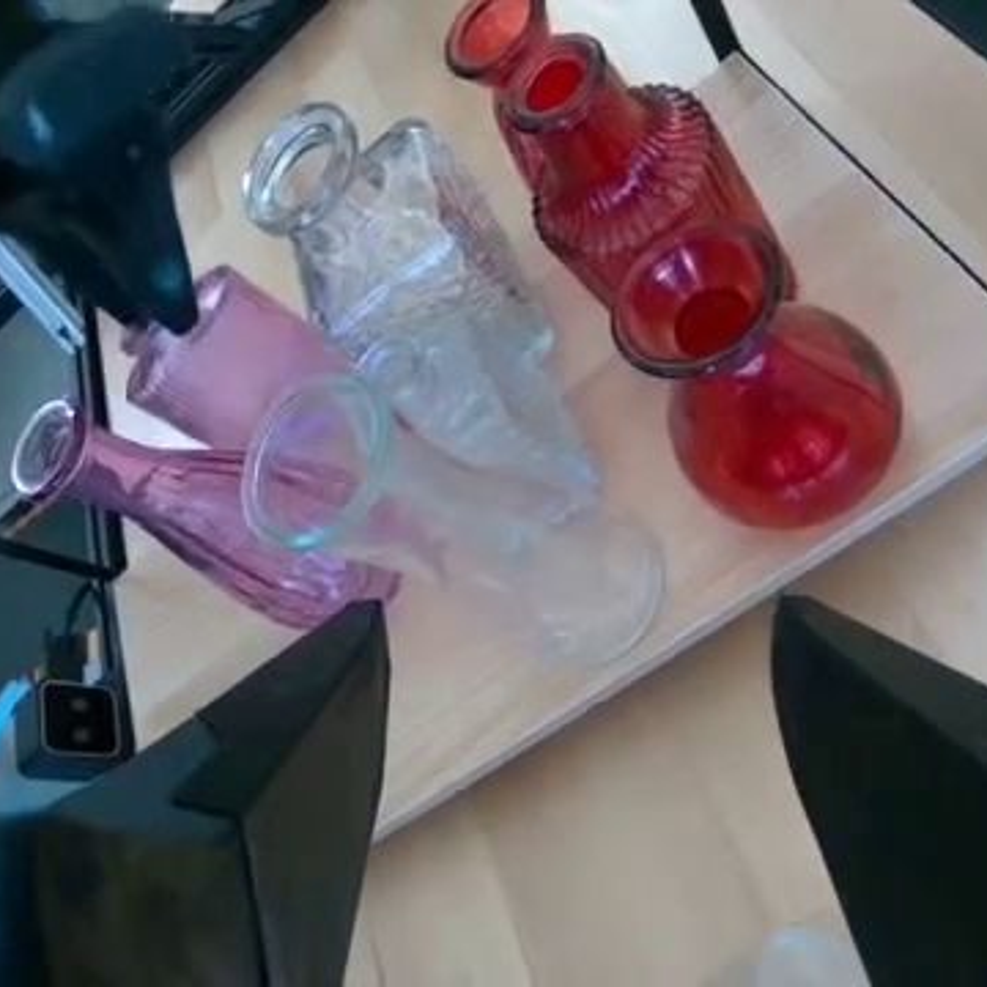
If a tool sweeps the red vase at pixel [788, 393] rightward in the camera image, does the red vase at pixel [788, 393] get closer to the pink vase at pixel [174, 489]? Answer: no
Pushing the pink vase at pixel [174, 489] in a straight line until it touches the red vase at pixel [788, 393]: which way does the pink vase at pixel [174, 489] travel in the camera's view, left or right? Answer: right
